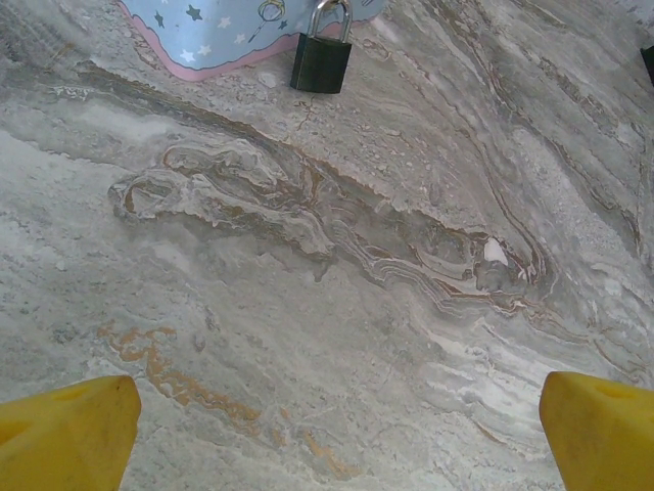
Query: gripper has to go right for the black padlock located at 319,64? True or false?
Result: False
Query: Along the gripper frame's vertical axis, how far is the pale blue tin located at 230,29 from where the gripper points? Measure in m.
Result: 0.083 metres up
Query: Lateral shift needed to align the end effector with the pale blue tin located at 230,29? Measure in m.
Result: 0.049 metres left
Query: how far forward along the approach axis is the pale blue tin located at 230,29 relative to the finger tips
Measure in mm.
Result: 136 millimetres
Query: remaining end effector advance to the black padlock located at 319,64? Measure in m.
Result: 0.173 metres
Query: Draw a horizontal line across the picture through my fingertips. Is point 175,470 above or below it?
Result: Below
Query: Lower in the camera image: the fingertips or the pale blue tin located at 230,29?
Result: The fingertips
